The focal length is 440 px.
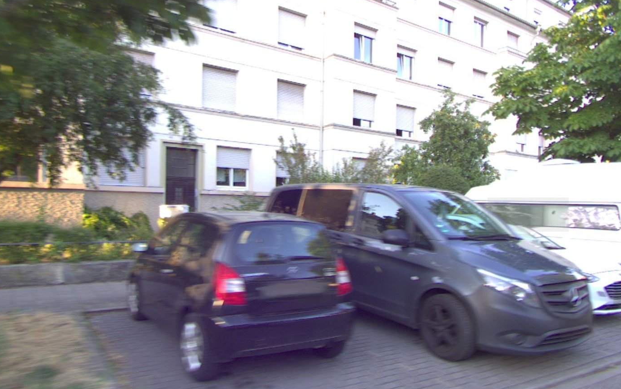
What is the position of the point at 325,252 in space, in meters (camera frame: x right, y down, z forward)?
(0.13, 0.53, 4.22)

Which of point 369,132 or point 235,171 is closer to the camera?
point 235,171

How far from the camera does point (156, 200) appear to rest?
51.7ft

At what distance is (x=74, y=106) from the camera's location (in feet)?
28.1

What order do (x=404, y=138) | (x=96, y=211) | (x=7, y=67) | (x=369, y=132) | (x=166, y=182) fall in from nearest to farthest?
(x=7, y=67), (x=96, y=211), (x=166, y=182), (x=369, y=132), (x=404, y=138)

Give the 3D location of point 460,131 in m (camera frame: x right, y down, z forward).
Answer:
(6.39, -2.58, 19.90)

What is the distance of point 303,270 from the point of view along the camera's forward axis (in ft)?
13.4

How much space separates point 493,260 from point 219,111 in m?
14.4

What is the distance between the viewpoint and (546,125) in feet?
35.2

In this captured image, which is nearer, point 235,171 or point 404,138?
point 235,171

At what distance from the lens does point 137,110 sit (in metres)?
9.98

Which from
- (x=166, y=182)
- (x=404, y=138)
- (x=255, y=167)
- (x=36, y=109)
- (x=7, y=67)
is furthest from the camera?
(x=404, y=138)

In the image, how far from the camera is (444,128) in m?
19.1

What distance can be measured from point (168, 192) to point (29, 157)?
703cm

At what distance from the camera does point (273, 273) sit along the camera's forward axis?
3.91m

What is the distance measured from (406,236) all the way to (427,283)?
566 mm

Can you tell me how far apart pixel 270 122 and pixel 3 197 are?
1026cm

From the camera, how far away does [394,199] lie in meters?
5.52

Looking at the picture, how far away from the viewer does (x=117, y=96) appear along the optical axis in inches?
351

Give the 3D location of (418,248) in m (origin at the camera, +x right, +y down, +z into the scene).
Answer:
(1.21, 0.59, 5.11)

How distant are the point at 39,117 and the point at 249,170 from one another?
1052 cm

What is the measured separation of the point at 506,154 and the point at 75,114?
87.3 feet

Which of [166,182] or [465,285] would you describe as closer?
[465,285]
